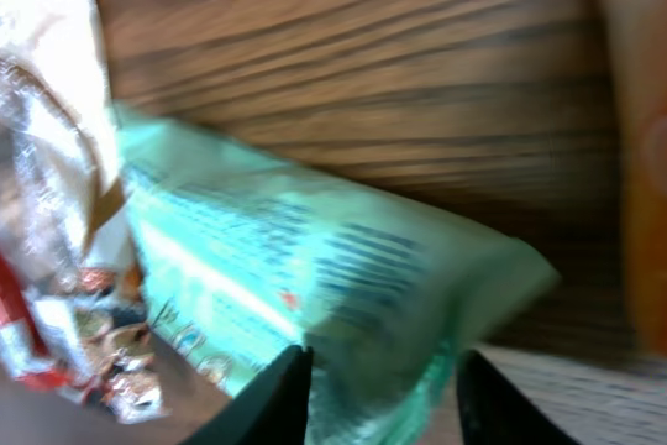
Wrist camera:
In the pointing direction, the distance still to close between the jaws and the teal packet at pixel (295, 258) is 2.4 centimetres.
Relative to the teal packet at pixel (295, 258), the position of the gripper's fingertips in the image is lower.
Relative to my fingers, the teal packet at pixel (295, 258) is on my left.
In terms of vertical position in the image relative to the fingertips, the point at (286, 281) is further up.
